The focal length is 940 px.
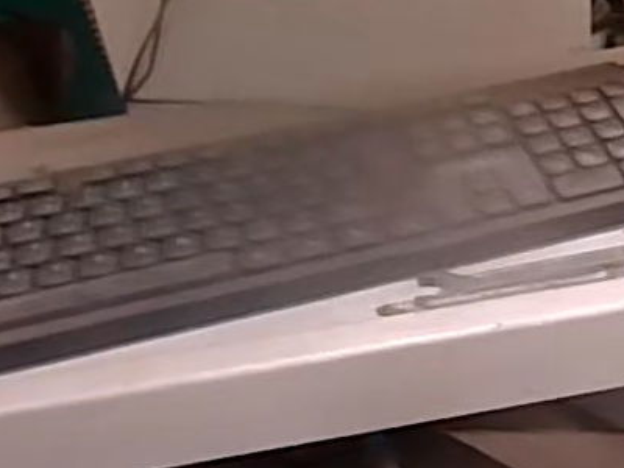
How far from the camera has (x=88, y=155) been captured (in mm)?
603

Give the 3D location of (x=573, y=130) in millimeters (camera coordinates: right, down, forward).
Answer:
(138, -56, 488)

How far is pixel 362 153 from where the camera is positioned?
19.33 inches

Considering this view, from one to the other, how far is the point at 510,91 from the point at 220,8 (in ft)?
0.608

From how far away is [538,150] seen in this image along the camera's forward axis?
475 mm

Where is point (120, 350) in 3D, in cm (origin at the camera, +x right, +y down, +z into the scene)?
(-7.9, 5.1, 42.8)

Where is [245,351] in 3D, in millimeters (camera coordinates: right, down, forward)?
(-27, 50, 412)

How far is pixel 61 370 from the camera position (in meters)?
0.422

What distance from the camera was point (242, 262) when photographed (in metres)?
0.450

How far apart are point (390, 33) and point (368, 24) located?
0.015m

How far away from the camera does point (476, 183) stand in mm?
460

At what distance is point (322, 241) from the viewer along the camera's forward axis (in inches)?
17.86

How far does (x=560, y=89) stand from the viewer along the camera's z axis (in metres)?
0.520

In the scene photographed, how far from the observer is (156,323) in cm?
43.8
